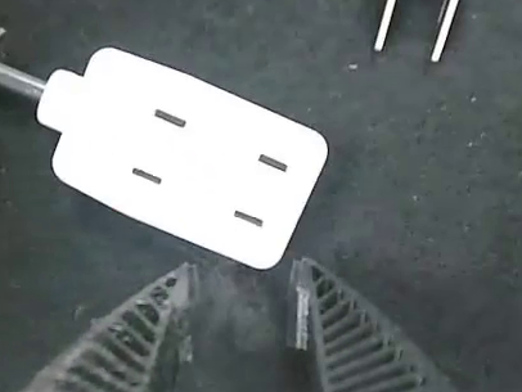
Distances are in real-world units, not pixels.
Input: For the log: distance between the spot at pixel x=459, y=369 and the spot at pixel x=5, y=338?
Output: 110 mm.
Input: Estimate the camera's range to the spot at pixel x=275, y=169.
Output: 120 mm.
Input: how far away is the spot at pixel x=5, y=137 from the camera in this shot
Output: 130 mm.
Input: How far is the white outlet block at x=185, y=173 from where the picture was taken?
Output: 120 mm.
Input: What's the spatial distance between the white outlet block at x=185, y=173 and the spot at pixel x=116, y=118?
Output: 18 mm.
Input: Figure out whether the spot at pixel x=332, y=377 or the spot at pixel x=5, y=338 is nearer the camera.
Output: The spot at pixel x=332, y=377.
